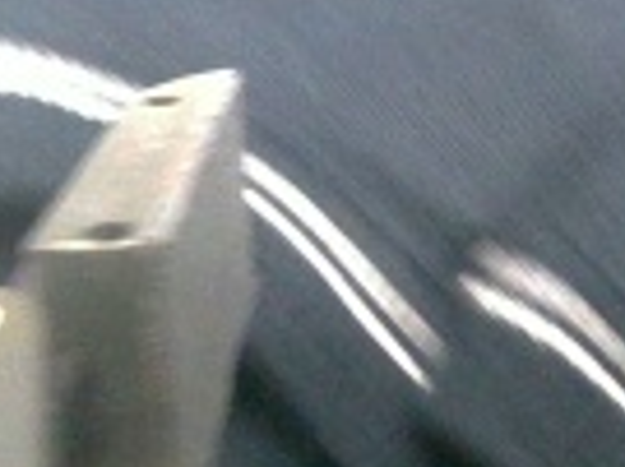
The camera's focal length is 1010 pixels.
Distance from camera to pixel (363, 367): does it exceed 30 centimetres?
A: No
B: Yes
A
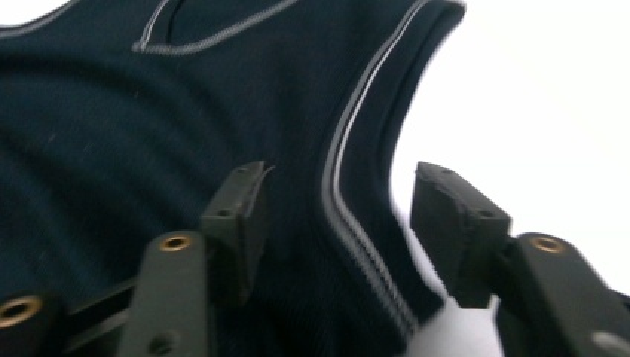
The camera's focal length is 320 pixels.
Distance from camera to pixel (52, 262): does it exceed 20 centimetres?
A: No
B: Yes
A
